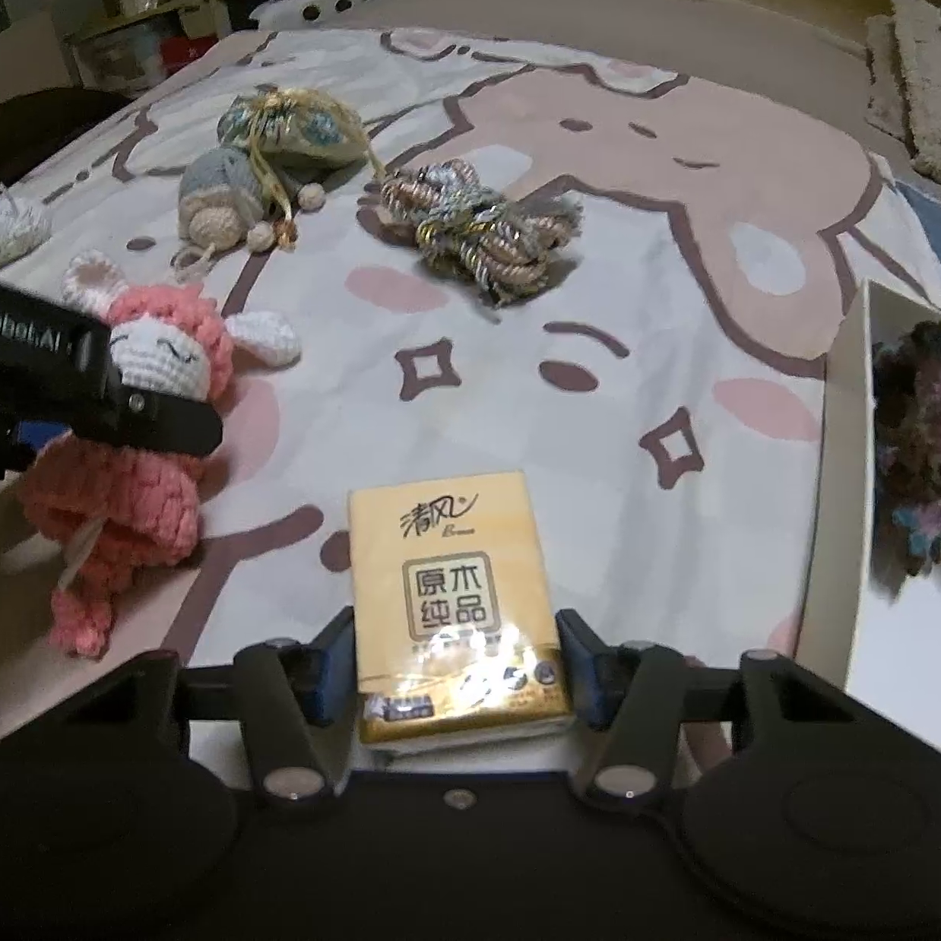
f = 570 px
Q1. Pulling the shallow white box at pixel (939, 651) to centre it in the picture: is the leading edge its right or left side?
A1. left

Q2. Which way should a wrist camera swing, left or right, to re-center its view from the yellow tissue pack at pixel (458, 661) to the pink crochet doll?
A2. left

Q3. If the pink crochet doll drifted to the right in the image and the yellow tissue pack didn't move, would the two get closer horizontally?
A3. yes

Q4. Which of the yellow tissue pack or the pink crochet doll survives longer if the picture is cropped upward from its bottom?
A4. the pink crochet doll

